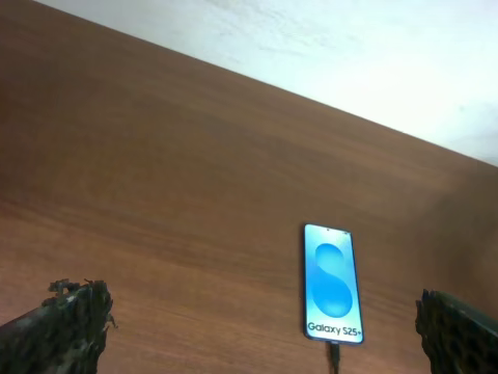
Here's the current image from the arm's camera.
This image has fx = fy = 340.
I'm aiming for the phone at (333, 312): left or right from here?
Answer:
That's right.
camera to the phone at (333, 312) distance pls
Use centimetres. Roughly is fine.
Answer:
41 cm.
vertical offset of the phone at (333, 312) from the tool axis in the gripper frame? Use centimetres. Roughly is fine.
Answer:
25 cm down in the wrist view.
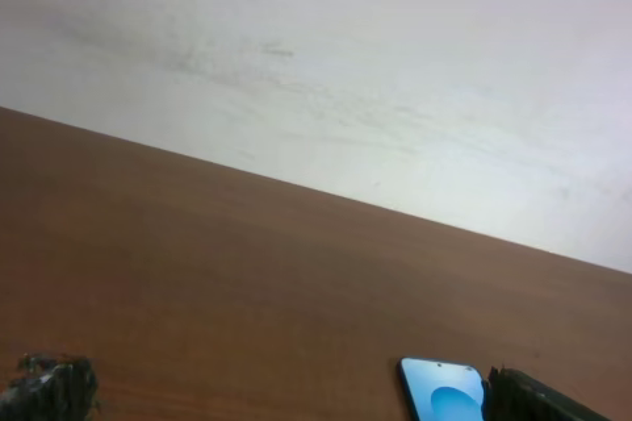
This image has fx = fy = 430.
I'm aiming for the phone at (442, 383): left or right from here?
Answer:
That's right.
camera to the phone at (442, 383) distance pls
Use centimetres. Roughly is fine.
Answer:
34 cm.
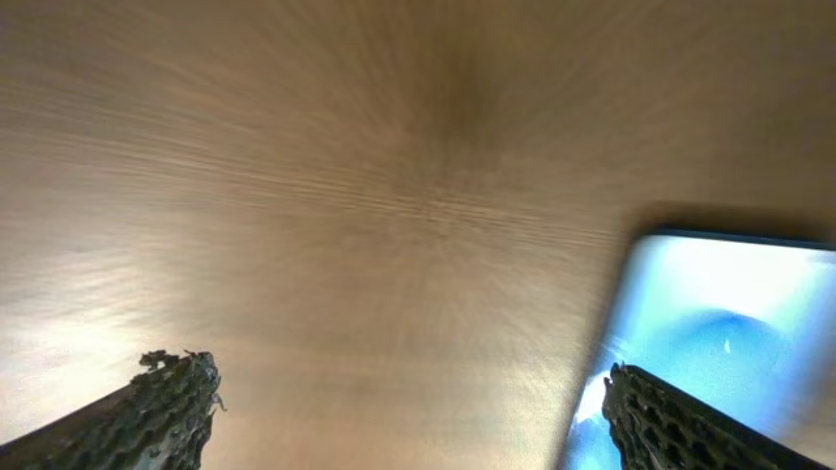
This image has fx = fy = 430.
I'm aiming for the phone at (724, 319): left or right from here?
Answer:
That's right.
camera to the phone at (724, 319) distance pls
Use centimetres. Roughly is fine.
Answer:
15 cm.
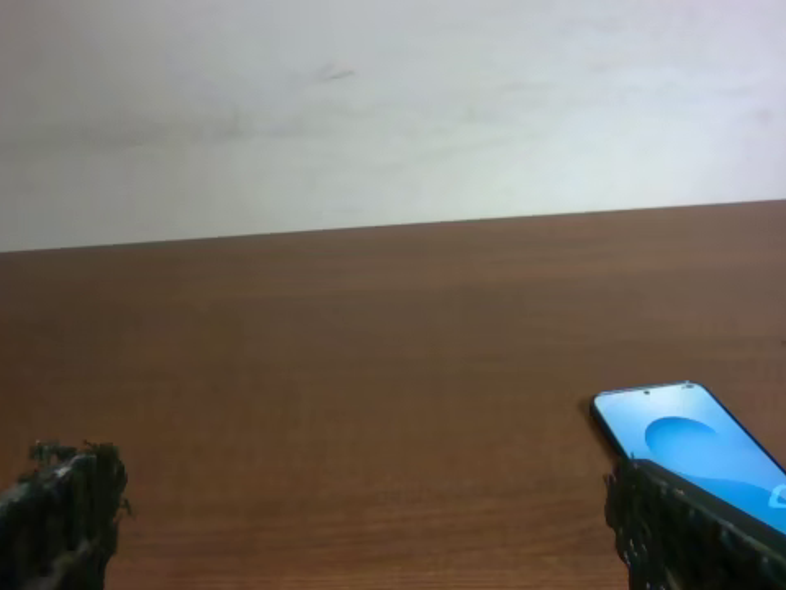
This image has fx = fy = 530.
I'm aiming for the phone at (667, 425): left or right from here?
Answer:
That's right.
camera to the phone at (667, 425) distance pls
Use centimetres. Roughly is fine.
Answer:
32 cm.
